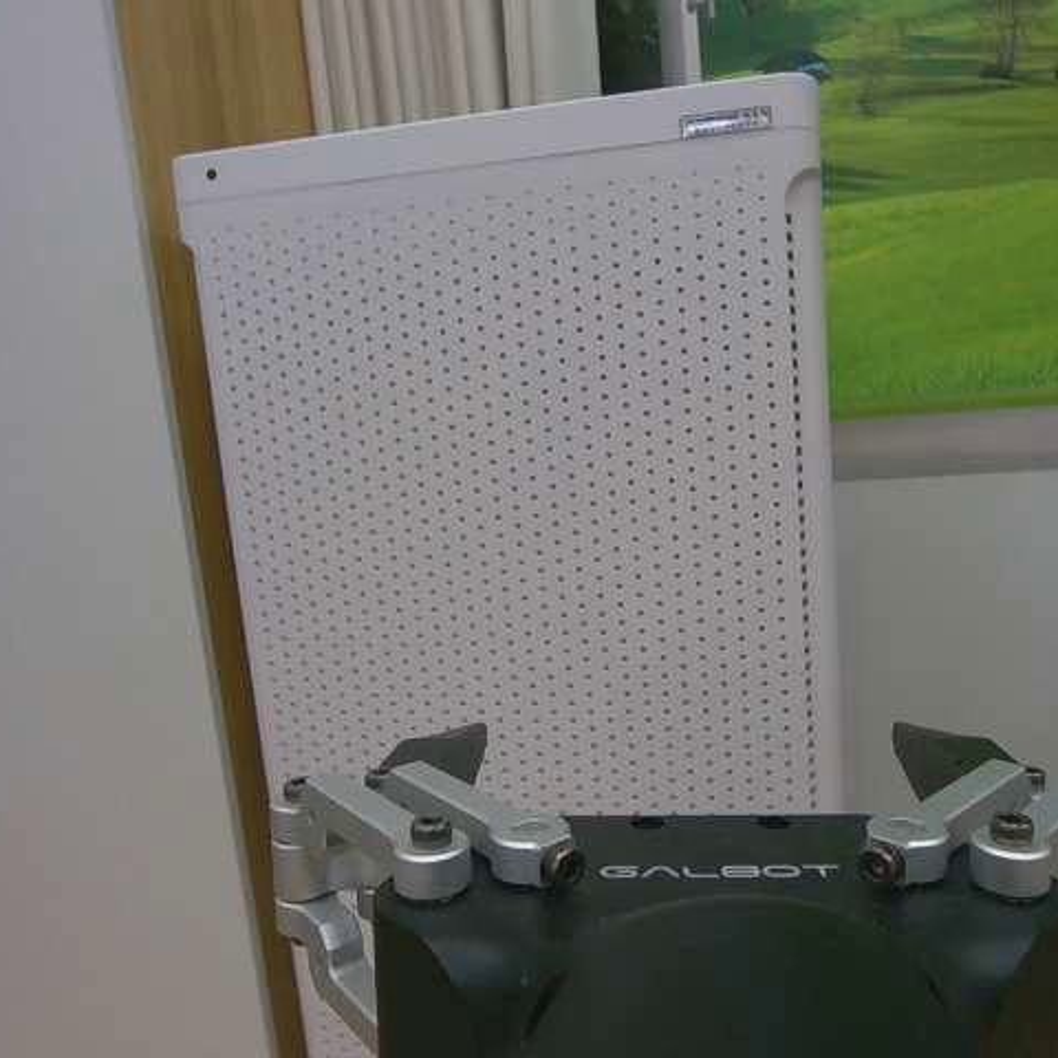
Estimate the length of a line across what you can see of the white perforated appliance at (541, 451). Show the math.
Physical size ~ 53.7 cm
Edges: (222, 463), (828, 441)
Apparent size = sqrt((828 - 222)**2 + (463 - 441)**2) = 606 px
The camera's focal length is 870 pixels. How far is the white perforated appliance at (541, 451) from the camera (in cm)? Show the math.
Distance = focal length * physical size / apparent size = 870 * 53.7 / 606 = 77.1 cm
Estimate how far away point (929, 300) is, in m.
1.127
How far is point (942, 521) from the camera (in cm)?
117.7
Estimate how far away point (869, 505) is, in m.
1.190
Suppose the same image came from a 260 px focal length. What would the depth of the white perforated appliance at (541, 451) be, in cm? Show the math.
Distance = focal length * physical size / apparent size = 260 * 53.7 / 606 = 23.0 cm
